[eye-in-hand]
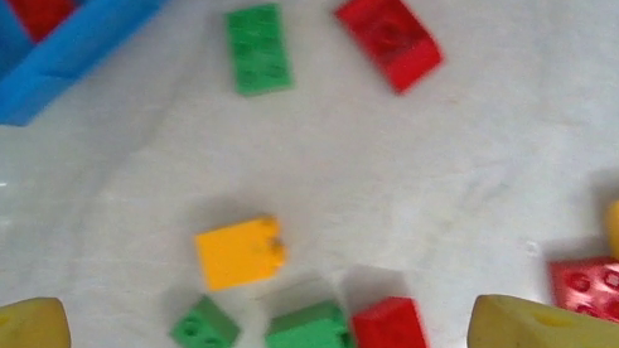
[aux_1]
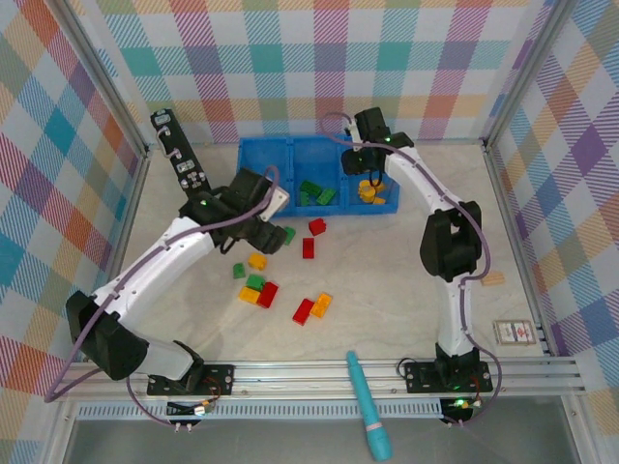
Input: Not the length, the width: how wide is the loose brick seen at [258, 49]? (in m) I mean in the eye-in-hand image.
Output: 0.031 meters
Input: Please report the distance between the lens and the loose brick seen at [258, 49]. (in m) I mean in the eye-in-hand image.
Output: 0.282 meters
